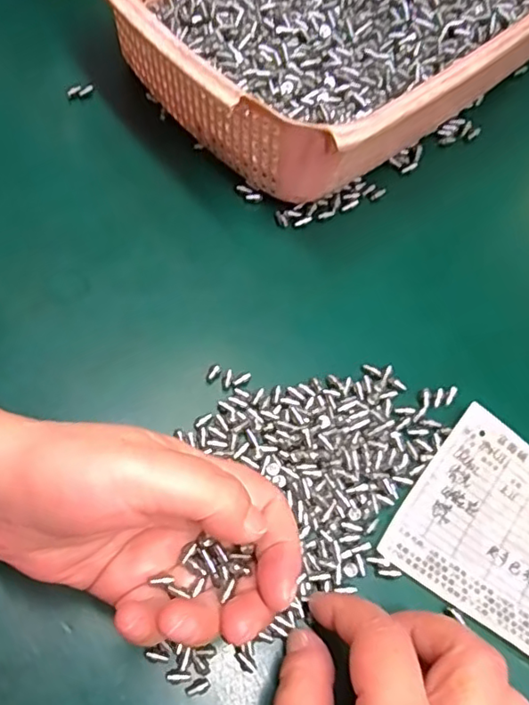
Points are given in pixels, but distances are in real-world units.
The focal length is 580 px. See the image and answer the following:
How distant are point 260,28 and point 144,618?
33.6cm

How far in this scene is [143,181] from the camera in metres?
0.361

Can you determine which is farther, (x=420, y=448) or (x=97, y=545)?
(x=420, y=448)

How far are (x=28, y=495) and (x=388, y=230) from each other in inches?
10.51

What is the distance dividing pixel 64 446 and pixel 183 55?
20.3 cm

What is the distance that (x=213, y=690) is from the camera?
0.227 metres

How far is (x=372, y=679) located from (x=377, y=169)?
282 millimetres

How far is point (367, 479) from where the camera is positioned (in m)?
0.278

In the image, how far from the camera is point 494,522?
285 mm

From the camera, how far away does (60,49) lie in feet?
1.382

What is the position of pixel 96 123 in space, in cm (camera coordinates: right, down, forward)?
(-11.3, -14.7, 39.3)

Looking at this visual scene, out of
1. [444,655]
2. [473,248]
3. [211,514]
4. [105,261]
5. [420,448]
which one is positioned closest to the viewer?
[211,514]

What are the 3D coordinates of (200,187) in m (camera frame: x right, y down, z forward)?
(-0.041, -0.095, 0.362)

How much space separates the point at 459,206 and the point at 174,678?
315 mm

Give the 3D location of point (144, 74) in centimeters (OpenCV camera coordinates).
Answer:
(-7.5, -16.2, 36.6)

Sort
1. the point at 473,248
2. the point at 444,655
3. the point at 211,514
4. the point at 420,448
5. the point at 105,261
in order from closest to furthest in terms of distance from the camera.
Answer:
the point at 211,514, the point at 444,655, the point at 420,448, the point at 105,261, the point at 473,248

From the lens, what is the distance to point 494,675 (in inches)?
7.90

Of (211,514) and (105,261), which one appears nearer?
(211,514)

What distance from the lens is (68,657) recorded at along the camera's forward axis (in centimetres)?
22.2

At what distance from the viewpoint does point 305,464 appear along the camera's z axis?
0.274m

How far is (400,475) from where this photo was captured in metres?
0.284

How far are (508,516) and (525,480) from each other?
2.1 centimetres
